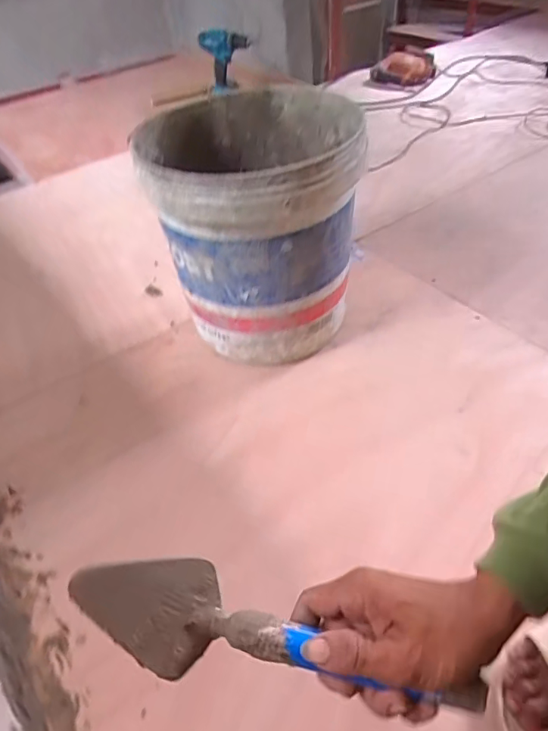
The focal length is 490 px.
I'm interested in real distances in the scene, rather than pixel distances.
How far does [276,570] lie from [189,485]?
0.515 feet

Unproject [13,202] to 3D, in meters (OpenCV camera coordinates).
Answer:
(-0.697, -0.436, 1.306)

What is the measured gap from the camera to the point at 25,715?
46.9cm

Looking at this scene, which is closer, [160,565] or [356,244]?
[160,565]

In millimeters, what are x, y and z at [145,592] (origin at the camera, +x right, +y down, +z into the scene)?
(-94, 167, 358)

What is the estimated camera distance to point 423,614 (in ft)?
0.980

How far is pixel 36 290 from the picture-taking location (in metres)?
0.975

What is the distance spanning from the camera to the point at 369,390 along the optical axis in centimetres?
70.4

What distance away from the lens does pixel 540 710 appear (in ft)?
1.344

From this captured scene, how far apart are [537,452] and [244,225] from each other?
470 millimetres

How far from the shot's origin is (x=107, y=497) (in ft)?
2.038

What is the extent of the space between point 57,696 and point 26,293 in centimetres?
73.5

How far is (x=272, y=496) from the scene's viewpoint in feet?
1.954

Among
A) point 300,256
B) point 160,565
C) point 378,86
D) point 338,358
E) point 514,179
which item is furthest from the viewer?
point 378,86

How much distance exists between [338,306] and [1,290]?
0.713m

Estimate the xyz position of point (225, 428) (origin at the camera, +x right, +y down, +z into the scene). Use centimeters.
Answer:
(-6.7, 8.8, 68.0)

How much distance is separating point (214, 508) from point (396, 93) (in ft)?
4.927

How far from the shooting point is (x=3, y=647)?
20.14 inches

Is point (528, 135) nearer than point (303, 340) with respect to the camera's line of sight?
No

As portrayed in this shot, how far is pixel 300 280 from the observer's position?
0.667m

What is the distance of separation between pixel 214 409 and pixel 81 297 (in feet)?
1.360

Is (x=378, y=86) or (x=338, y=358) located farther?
(x=378, y=86)

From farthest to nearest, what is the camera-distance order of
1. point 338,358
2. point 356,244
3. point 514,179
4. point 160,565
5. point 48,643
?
1. point 514,179
2. point 356,244
3. point 338,358
4. point 48,643
5. point 160,565
